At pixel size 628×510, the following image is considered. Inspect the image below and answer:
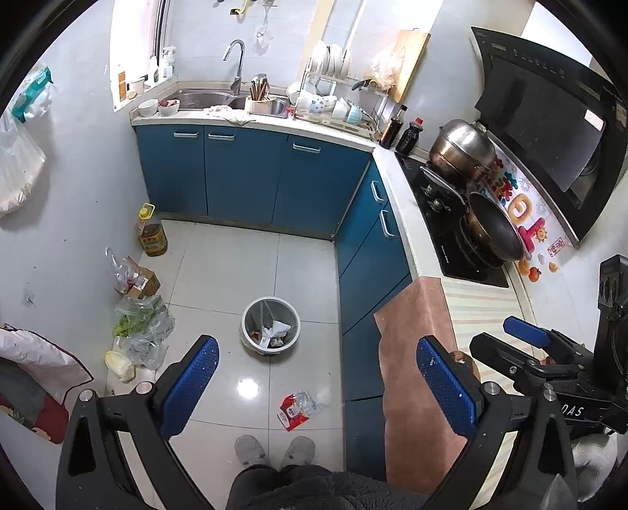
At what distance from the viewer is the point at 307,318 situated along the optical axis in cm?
133.1

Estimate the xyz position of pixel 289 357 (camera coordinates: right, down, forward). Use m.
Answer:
(-0.133, 0.485, 1.181)

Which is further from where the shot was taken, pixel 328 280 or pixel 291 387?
pixel 328 280

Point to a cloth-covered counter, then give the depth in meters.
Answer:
(404,346), 0.619 meters

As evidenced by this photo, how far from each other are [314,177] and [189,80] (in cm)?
111.9

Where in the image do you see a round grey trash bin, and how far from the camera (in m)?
[271,330], 1.031 m

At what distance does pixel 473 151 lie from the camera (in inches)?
29.71

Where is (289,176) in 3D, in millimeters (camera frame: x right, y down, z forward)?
(-137, -467, 1206)

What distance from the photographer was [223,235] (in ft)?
4.917

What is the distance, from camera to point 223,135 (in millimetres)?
965

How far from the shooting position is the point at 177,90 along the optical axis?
3.466 feet

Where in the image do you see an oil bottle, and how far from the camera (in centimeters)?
[151,232], 114.5 centimeters

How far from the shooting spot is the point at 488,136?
837 mm

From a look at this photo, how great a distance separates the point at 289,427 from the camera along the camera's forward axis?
38.22 inches

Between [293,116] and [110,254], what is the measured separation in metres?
1.139

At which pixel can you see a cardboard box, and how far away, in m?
(137, 279), 0.995 m

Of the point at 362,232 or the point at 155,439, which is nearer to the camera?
the point at 155,439

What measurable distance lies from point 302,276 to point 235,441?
3.355 feet

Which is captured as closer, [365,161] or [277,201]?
[365,161]

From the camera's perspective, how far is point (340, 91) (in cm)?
106.4

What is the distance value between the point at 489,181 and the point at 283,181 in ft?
3.614
